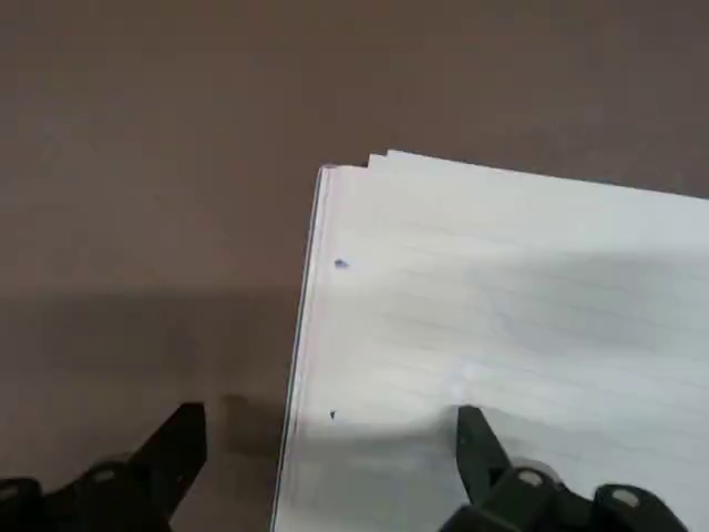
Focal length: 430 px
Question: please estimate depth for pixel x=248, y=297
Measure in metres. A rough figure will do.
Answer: about 0.16 m

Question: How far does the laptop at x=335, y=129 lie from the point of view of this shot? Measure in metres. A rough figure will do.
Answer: I don't see any laptop in this image.

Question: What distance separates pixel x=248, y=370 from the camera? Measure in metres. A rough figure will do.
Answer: about 0.16 m

